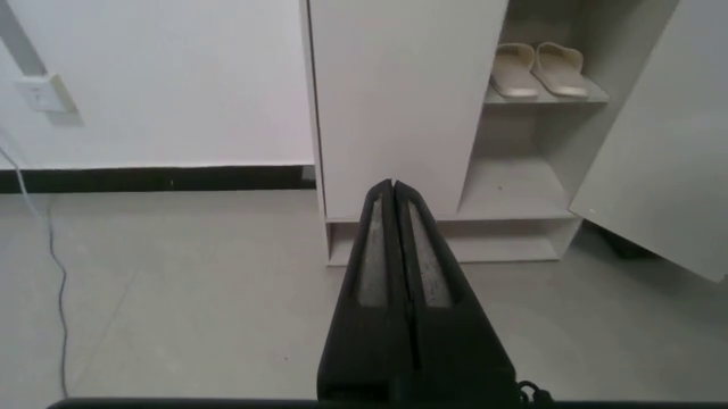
> Which is more close to camera, the closed door at pixel (405,102) or the cream slippers at pixel (540,68)?
closed door
> depth from camera for pixel (497,242)
Report lengths in mm. A rough figure will do.
888
> distance camera pixel (307,272)
Report lengths in mm. A rough figure will do.
845
